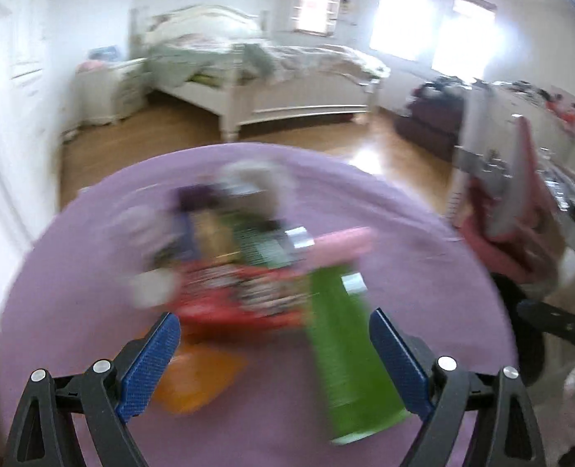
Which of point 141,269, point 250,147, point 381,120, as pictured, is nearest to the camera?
point 141,269

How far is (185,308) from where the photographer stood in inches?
6.03

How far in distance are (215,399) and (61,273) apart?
7.69 inches

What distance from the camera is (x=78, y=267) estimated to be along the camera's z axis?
186 millimetres

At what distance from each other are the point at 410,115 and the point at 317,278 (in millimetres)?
3053

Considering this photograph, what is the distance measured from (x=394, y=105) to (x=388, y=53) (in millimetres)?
846

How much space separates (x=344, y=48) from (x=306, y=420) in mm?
2608

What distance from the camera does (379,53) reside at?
9.591 ft

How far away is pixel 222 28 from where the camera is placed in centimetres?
256.9

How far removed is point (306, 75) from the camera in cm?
163.3

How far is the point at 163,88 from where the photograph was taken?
208.0 centimetres

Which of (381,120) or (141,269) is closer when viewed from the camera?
(141,269)

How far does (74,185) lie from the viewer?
45.99 inches

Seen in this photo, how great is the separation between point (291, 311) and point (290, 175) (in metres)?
0.225

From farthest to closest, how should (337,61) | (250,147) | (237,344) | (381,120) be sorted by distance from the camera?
1. (381,120)
2. (337,61)
3. (250,147)
4. (237,344)

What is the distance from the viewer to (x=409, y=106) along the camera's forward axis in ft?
8.178

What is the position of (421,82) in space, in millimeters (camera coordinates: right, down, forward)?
(1823, -2032, 2631)

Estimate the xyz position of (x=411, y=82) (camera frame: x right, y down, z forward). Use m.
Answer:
(1.719, -2.085, 2.751)

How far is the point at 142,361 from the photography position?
2.68 inches

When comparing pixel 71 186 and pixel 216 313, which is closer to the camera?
pixel 216 313

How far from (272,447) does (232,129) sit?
171.8 cm

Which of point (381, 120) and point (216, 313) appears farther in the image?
point (381, 120)

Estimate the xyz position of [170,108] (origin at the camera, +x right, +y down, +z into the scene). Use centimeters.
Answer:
(-117.7, -130.0, 219.7)
